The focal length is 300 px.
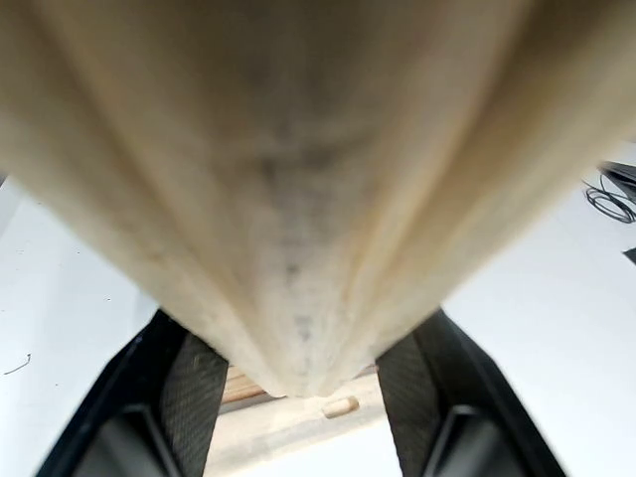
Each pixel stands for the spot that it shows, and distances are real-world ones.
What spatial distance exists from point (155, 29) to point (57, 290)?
0.273 meters

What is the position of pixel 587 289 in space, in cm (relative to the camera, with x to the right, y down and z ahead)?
(37.6, 4.6, 40.9)

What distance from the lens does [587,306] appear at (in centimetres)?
38.8

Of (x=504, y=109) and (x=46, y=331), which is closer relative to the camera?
(x=504, y=109)

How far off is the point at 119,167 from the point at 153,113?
15 millimetres

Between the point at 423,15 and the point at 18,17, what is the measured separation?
89mm

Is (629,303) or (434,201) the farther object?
(629,303)

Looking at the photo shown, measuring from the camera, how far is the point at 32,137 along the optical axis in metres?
0.072

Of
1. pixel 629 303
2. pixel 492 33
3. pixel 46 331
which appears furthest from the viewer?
pixel 629 303

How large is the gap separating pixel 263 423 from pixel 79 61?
8.98 inches

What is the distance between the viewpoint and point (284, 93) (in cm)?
6.2

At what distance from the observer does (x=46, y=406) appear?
203 mm

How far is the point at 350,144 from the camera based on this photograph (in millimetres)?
62

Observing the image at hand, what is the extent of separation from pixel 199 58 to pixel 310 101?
0.025 m

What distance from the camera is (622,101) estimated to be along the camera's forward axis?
0.062 m

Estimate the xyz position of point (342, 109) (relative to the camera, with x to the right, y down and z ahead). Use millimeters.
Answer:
(6, -29, 61)

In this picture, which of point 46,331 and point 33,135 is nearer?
point 33,135

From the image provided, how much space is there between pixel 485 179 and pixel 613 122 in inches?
1.24

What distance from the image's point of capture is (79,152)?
0.071m

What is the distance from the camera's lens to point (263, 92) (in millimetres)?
63

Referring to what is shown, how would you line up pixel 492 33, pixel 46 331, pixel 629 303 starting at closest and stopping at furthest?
pixel 492 33
pixel 46 331
pixel 629 303

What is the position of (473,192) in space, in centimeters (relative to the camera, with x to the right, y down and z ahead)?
(3.3, -1.3, 6.1)

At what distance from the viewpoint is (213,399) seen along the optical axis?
0.075 meters
